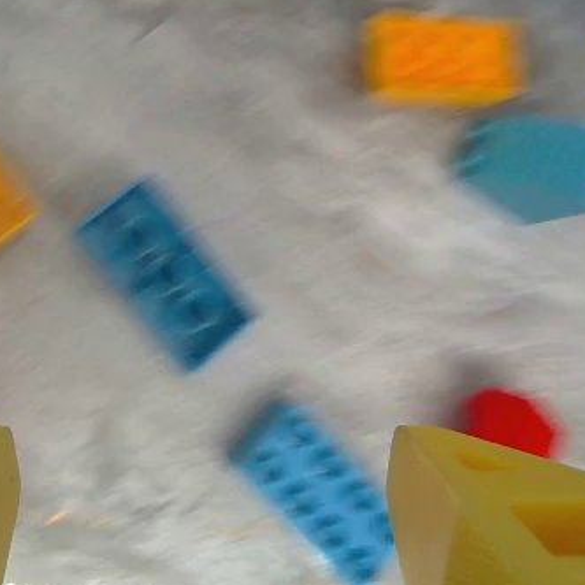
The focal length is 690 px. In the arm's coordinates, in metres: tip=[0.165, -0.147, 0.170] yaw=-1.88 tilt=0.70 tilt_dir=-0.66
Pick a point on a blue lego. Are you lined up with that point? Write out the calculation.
Blue lego: pixel (146, 255)
Where the gripper would land, going straight down: (79, 391)
Gap right in the picture ~ 0.019 m
Gap up in the picture ~ 0.046 m
Picture right, in the arm's axes = (cos(yaw), sin(yaw)) = (cos(-1.88), sin(-1.88)) = (-0.304, -0.953)
Picture up, in the arm's axes = (-sin(yaw), cos(yaw)) = (0.953, -0.304)
Move = gap right * picture right + gap up * picture up = 0.019 * (-0.304, -0.953) + 0.046 * (0.953, -0.304) = (0.038, -0.032) m
Goal = tip + move = (0.165, -0.147) + (0.038, -0.032) = (0.203, -0.179) m
Distance to move = sqrt(0.038**2 + (-0.032)**2) = 0.050 m
Lined up (within 0.02 m)? 0.050 >= 0.02, so no
